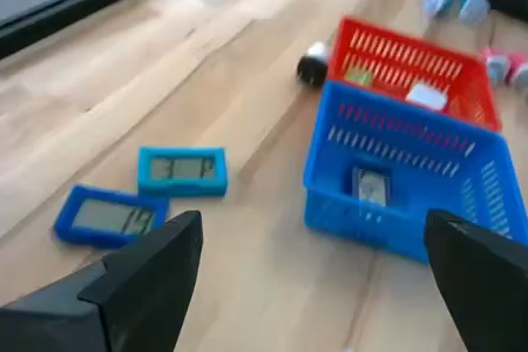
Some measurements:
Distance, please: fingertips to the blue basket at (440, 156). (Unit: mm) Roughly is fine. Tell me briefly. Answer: Something like 252 mm.
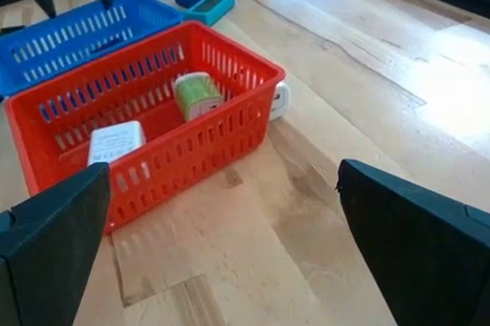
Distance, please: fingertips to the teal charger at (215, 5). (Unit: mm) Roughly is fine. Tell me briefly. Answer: Something like 354 mm.
